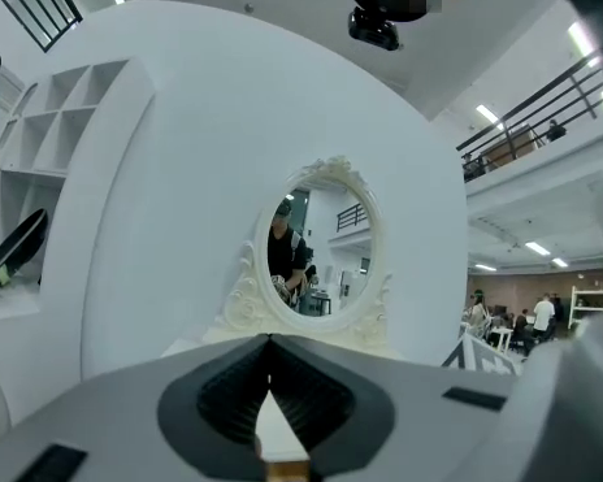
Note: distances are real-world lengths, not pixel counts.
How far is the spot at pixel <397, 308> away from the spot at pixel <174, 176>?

Around 44.5 inches, point to point.

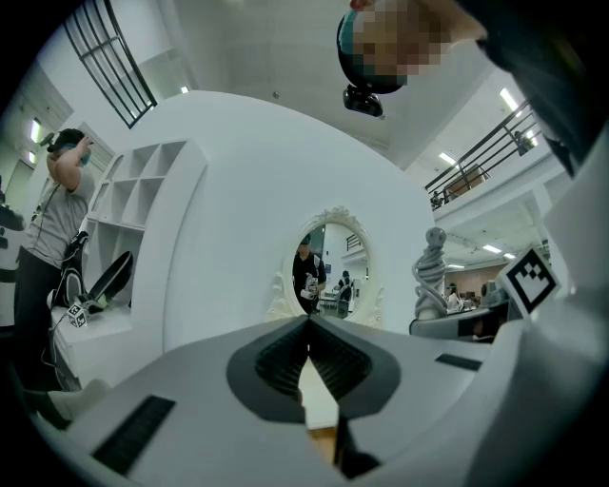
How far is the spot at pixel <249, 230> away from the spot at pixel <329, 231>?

Around 18.4 inches, point to point.

